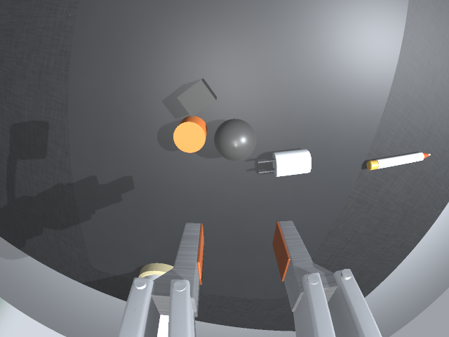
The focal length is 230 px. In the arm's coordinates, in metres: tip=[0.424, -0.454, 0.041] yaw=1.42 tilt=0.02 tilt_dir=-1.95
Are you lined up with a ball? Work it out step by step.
Ball: at (235, 140)
Going straight down, the gripper lands at: (232, 152)
Error right in the image ≈ 0.003 m
Error up in the image ≈ 0.014 m
Image right, in the arm's axes = (cos(yaw), sin(yaw)) = (cos(1.42), sin(1.42)) = (0.150, 0.989)
Image up, in the arm's axes = (-sin(yaw), cos(yaw)) = (-0.989, 0.150)
Move = error right · image right + error up · image up = 0.003 · (0.150, 0.989) + 0.014 · (-0.989, 0.150) = (-0.013, 0.005) m
Goal = tip + move = (0.424, -0.454) + (-0.013, 0.005) = (0.411, -0.449) m
Length of the move = √((-0.013)² + 0.005²) = 0.014 m
Lined up (within 0.02 m)? 0.014 < 0.02, so yes
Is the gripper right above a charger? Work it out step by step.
Charger: at (288, 163)
Going straight down, the gripper lands at: (232, 152)
Error right in the image ≈ 0.061 m
Error up in the image ≈ -0.018 m
Image right, in the arm's axes = (cos(yaw), sin(yaw)) = (cos(1.42), sin(1.42)) = (0.150, 0.989)
Image up, in the arm's axes = (-sin(yaw), cos(yaw)) = (-0.989, 0.150)
Move = error right · image right + error up · image up = 0.061 · (0.150, 0.989) + (-0.018) · (-0.989, 0.150) = (0.027, 0.058) m
Goal = tip + move = (0.424, -0.454) + (0.027, 0.058) = (0.451, -0.396) m
Length of the move = √(0.027² + 0.058²) = 0.064 m
Lined up (within 0.02 m)? 0.064 ≥ 0.02, so no
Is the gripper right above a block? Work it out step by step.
Block: at (197, 97)
Going straight down, the gripper lands at: (232, 152)
Error right in the image ≈ -0.033 m
Error up in the image ≈ 0.050 m
Image right, in the arm's axes = (cos(yaw), sin(yaw)) = (cos(1.42), sin(1.42)) = (0.150, 0.989)
Image up, in the arm's axes = (-sin(yaw), cos(yaw)) = (-0.989, 0.150)
Move = error right · image right + error up · image up = -0.033 · (0.150, 0.989) + 0.050 · (-0.989, 0.150) = (-0.054, -0.025) m
Goal = tip + move = (0.424, -0.454) + (-0.054, -0.025) = (0.370, -0.479) m
Length of the move = √((-0.054)² + (-0.025)²) = 0.060 m
Lined up (within 0.02 m)? 0.060 ≥ 0.02, so no
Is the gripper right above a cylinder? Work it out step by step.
Cylinder: at (190, 134)
Going straight down, the gripper lands at: (232, 152)
Error right in the image ≈ -0.041 m
Error up in the image ≈ 0.014 m
Image right, in the arm's axes = (cos(yaw), sin(yaw)) = (cos(1.42), sin(1.42)) = (0.150, 0.989)
Image up, in the arm's axes = (-sin(yaw), cos(yaw)) = (-0.989, 0.150)
Move = error right · image right + error up · image up = -0.041 · (0.150, 0.989) + 0.014 · (-0.989, 0.150) = (-0.020, -0.038) m
Goal = tip + move = (0.424, -0.454) + (-0.020, -0.038) = (0.404, -0.492) m
Length of the move = √((-0.020)² + (-0.038)²) = 0.043 m
Lined up (within 0.02 m)? 0.043 ≥ 0.02, so no
